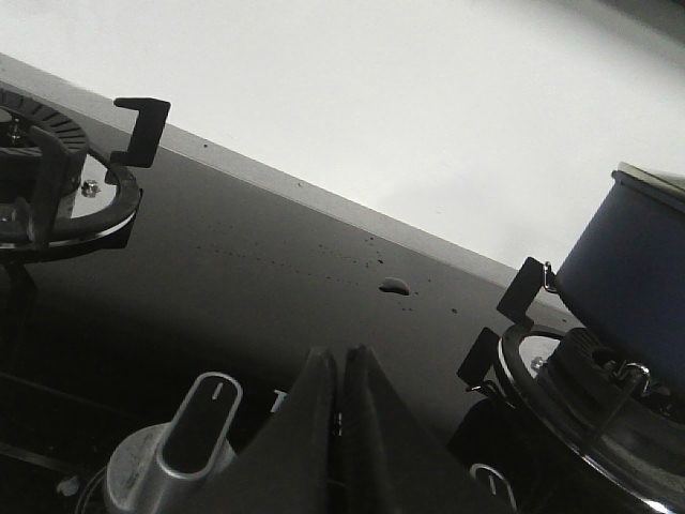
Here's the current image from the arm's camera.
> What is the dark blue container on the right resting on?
The stove burner
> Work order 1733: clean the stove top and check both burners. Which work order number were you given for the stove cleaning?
Work order 1733
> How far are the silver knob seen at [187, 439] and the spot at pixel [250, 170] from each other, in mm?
About 397 millimeters
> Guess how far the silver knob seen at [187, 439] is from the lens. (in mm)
About 147 millimeters
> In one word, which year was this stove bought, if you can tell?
Unknown
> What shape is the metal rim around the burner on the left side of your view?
The metal rim is round, like a ring.
